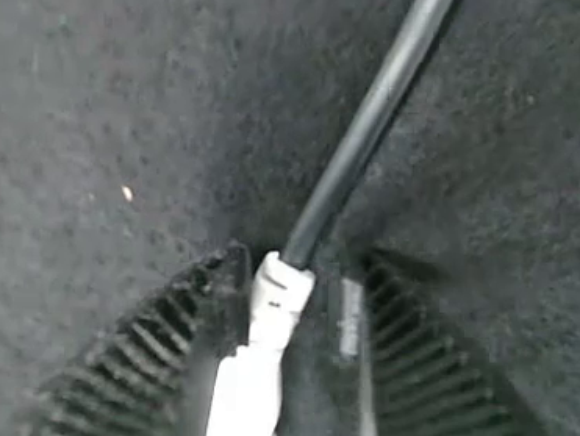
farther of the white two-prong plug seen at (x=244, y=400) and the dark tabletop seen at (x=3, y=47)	white two-prong plug
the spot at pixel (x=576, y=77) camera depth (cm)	9.7
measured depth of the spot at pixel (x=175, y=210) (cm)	11.5
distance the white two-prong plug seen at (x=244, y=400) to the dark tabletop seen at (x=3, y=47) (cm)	7.2
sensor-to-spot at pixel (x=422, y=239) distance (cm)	11.3
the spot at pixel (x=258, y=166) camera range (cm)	11.0
